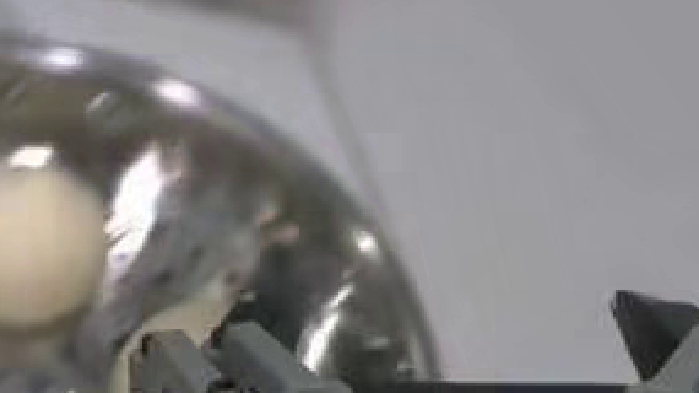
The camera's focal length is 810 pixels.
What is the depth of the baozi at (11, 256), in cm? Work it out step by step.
Actual span ≈ 6.8 cm
Endpoints: (5, 330), (20, 166)
Apparent span = √((20 - 5)² + (330 - 166)²) = 165 px
Distance from the camera = focal length · actual span / apparent span = 810 · 6.8 / 165 = 33.4 cm
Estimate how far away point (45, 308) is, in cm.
33.5
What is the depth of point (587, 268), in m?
0.525
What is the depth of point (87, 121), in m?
0.399
